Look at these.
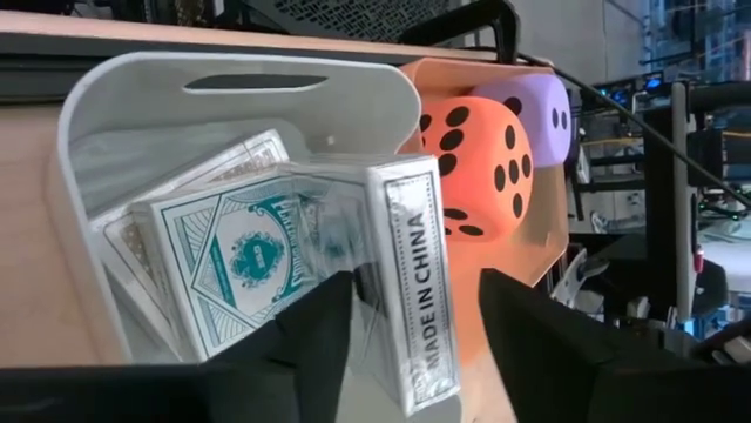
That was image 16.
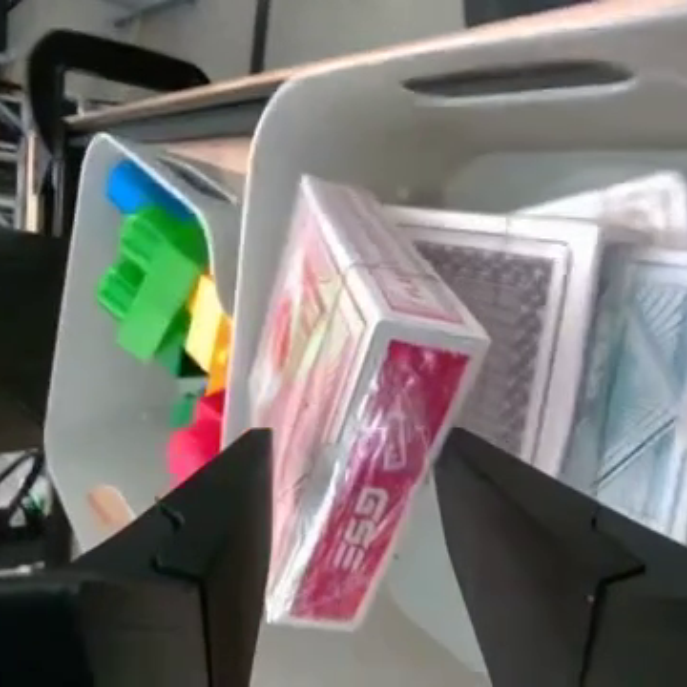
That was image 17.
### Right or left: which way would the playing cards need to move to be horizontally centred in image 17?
Left.

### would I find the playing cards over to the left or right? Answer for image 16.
Left.

